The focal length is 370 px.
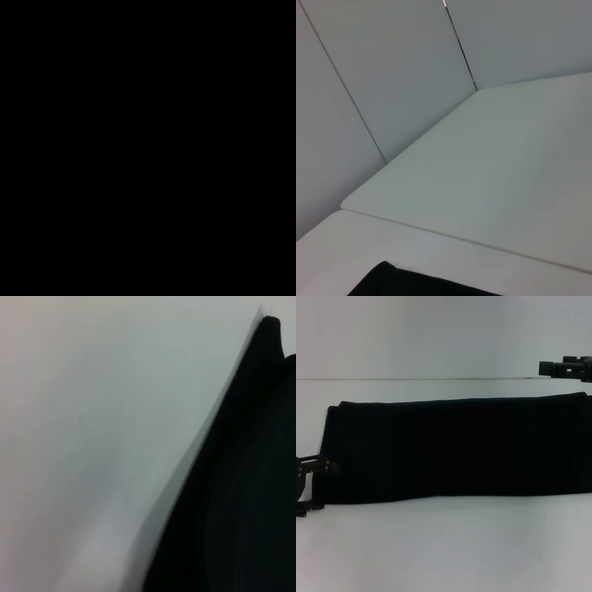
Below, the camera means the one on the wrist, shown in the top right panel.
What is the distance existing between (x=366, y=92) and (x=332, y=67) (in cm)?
10.2

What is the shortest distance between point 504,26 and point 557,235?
2.208 ft

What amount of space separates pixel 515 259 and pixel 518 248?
19mm

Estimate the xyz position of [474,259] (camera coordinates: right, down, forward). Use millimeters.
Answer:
(41, 153, 515)

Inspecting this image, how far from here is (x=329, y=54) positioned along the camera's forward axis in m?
0.86

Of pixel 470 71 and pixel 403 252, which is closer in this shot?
pixel 403 252

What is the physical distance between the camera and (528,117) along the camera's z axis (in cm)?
85.0

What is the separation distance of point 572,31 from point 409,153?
495mm

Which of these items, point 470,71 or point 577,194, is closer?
point 577,194

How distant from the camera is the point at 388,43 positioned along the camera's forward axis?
37.77 inches

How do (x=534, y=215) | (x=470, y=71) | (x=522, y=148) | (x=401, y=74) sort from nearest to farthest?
(x=534, y=215), (x=522, y=148), (x=401, y=74), (x=470, y=71)

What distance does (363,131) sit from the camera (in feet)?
3.07

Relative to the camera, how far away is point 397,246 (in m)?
0.62

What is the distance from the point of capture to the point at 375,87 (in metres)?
0.95

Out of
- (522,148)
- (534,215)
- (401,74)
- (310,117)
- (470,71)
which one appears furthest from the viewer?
(470,71)

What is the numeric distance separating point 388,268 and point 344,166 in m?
0.41

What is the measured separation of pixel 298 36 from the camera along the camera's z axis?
81.5 cm

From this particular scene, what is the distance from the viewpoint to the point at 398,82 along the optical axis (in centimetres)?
99.0

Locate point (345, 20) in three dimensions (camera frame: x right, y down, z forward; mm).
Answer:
(-231, -299, 879)

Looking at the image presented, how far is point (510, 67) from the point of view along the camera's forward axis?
1.06 meters

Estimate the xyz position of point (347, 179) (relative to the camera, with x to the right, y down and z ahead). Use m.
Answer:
(-0.238, 0.077, 0.917)

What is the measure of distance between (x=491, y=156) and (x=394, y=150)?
335 millimetres

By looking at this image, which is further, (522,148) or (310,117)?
(310,117)
